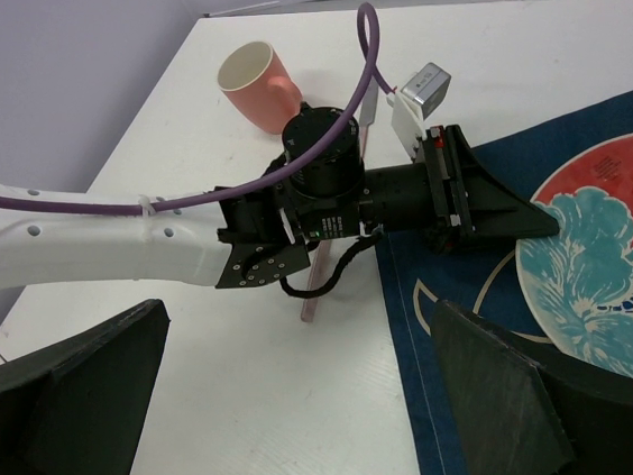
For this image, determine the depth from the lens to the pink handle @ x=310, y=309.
about 463 mm
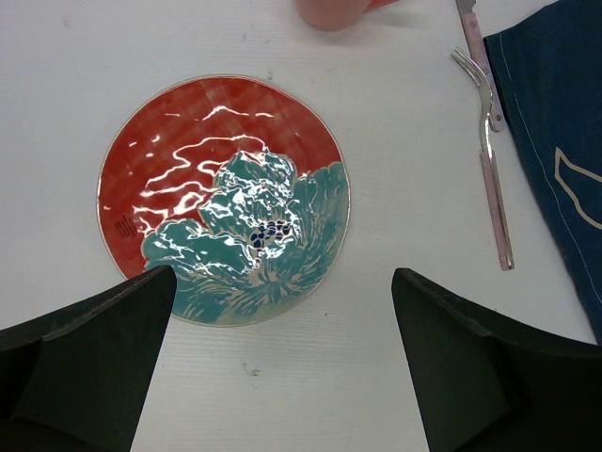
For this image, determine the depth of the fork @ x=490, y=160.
about 351 mm
